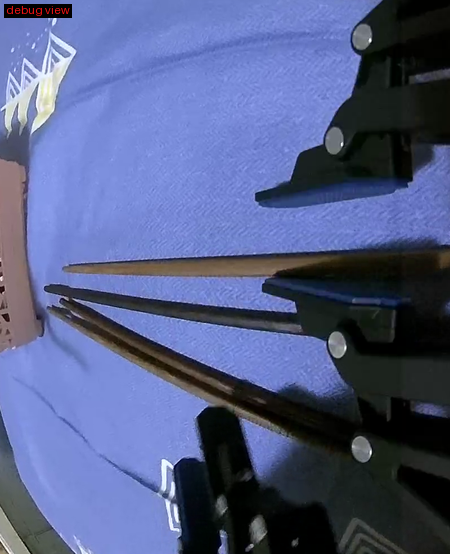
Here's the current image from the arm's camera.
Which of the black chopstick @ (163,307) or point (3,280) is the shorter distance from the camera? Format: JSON {"estimate": "black chopstick @ (163,307)"}
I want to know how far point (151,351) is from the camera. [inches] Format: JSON {"estimate_in": 7.2}
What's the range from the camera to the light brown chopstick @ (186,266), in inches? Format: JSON {"estimate_in": 6.3}
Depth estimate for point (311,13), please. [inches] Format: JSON {"estimate_in": 4.0}
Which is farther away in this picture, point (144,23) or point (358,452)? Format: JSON {"estimate": "point (144,23)"}
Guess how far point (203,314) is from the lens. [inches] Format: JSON {"estimate_in": 6.3}
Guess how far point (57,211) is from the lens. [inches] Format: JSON {"estimate_in": 8.4}
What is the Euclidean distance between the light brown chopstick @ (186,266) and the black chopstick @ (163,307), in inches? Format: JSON {"estimate_in": 1.1}
